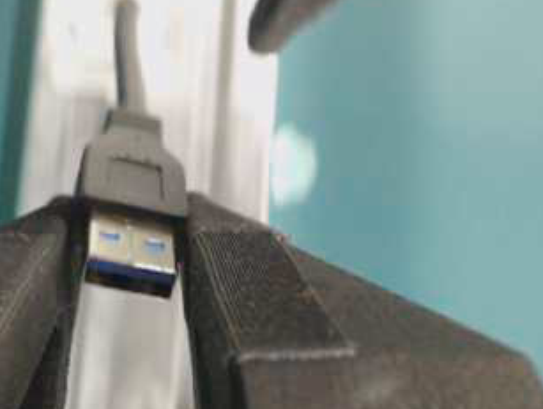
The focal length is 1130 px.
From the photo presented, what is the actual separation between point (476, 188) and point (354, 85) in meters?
0.042

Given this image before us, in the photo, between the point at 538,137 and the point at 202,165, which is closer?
the point at 202,165

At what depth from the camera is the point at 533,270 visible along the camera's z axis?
30.1 centimetres

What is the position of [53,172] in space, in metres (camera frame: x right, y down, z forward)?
(-0.053, -0.008, 0.271)

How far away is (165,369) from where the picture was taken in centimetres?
26.2

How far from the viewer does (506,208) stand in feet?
0.997

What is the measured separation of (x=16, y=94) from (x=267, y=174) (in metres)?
0.071

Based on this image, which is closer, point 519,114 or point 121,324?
point 121,324

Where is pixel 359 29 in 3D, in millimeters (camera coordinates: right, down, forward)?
(24, -48, 311)

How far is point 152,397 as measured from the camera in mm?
261

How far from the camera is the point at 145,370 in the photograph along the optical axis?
0.262 m

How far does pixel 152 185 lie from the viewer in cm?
15.9

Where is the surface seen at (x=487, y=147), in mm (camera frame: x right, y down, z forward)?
(57, -15, 307)

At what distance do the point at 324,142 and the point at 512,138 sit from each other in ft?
0.165

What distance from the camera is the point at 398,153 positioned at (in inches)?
11.97

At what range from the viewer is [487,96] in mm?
310

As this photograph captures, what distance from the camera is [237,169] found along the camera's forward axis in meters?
0.275

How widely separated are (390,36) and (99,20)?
0.081 meters

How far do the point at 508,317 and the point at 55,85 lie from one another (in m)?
0.130

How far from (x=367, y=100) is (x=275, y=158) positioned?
3.0cm

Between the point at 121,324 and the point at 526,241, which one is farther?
the point at 526,241
